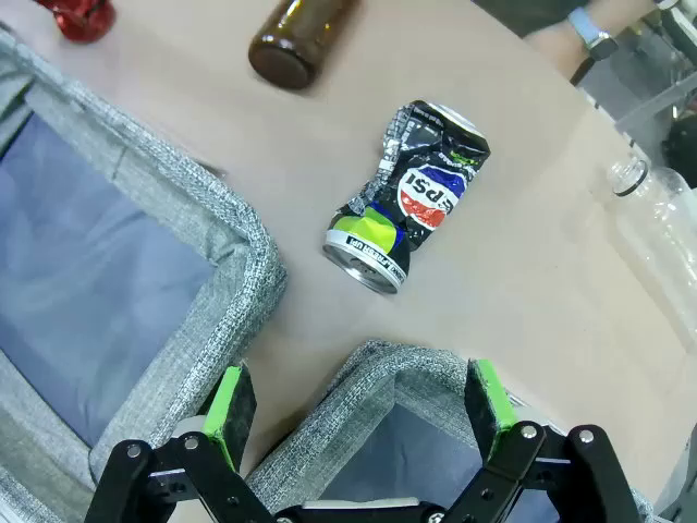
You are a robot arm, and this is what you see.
the spot at (29, 88) z distance from camera ... 21.6 cm
depth of the spot at (63, 172) ... 23.8 cm
line length the spot at (34, 320) to the spot at (292, 239) ... 20.6 cm
the spot at (292, 239) distance to camera ... 26.5 cm
far object the spot at (214, 367) vs the spot at (573, 107) ... The spot at (573, 107)
the spot at (308, 230) camera depth ... 26.7 cm
